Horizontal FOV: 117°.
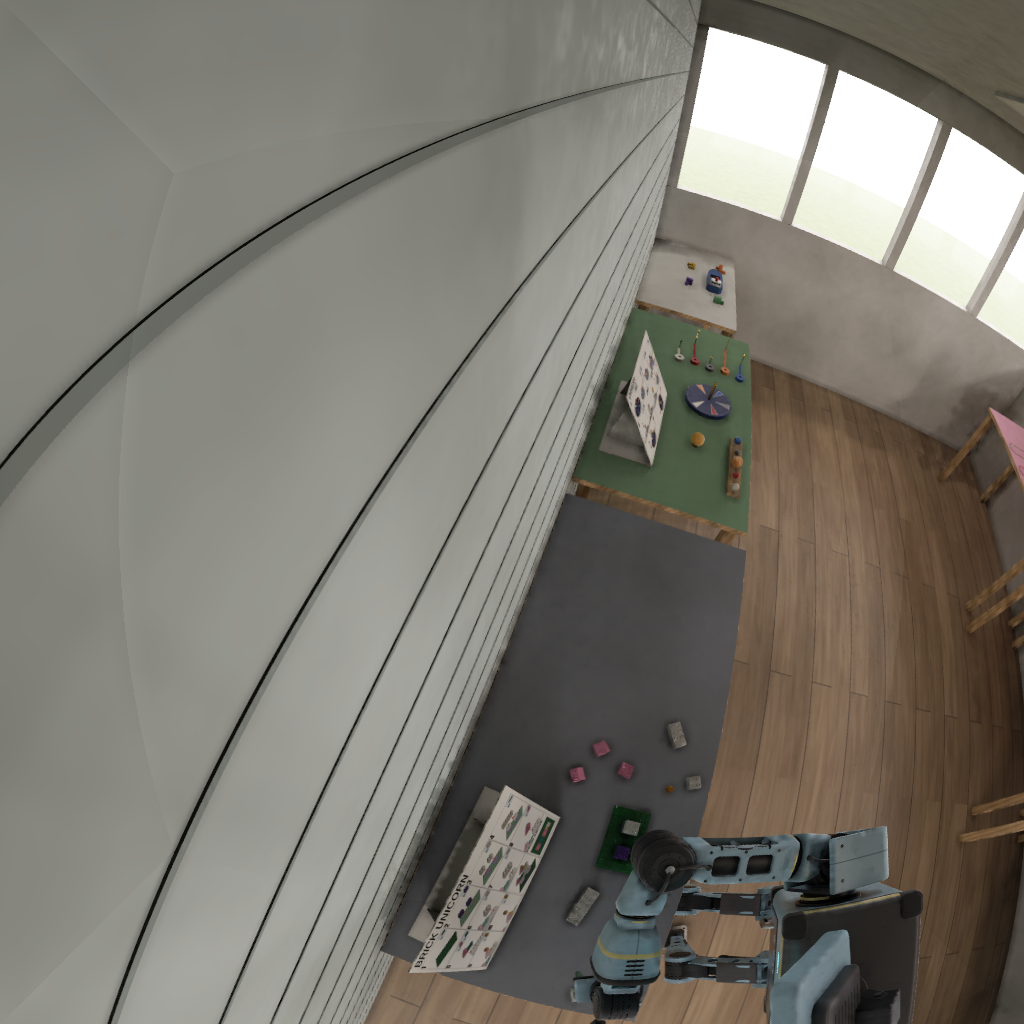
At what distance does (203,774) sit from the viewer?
167mm

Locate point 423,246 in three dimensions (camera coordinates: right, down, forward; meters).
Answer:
(-0.044, -0.133, 0.225)

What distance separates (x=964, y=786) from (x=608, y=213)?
304.4 centimetres

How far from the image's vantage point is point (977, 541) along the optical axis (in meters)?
2.497

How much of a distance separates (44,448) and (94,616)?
5.2cm

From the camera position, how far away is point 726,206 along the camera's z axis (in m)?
2.590

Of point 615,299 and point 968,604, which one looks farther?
point 968,604

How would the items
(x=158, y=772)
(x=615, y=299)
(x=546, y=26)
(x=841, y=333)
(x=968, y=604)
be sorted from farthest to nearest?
(x=841, y=333)
(x=968, y=604)
(x=615, y=299)
(x=546, y=26)
(x=158, y=772)

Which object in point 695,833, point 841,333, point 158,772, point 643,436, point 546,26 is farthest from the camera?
point 841,333

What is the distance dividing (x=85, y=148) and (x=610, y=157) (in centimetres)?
75.2

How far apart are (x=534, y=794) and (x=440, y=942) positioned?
43.9cm

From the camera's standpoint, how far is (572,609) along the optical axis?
53.06 inches

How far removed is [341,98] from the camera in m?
0.124

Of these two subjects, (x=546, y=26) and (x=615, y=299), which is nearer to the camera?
(x=546, y=26)

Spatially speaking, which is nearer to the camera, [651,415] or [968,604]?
[651,415]

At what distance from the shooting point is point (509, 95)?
0.778ft

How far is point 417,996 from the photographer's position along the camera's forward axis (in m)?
1.171

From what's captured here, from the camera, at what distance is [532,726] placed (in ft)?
3.784

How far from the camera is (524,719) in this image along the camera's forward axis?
1.163 m

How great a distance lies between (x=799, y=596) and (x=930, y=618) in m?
0.997

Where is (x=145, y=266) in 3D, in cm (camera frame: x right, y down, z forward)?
(-9.0, -6.1, 9.0)

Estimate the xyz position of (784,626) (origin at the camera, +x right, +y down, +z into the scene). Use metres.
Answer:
(1.314, 0.552, 2.126)

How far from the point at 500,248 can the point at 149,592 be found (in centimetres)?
31.5
